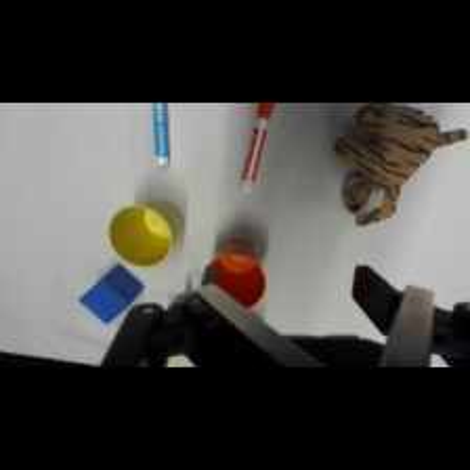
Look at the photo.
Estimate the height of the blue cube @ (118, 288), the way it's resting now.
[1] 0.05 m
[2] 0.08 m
1
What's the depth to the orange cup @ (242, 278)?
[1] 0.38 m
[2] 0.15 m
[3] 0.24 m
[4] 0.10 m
1
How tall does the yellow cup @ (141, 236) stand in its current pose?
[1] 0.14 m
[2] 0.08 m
2
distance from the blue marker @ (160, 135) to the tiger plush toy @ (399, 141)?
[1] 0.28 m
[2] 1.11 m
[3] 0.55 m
1
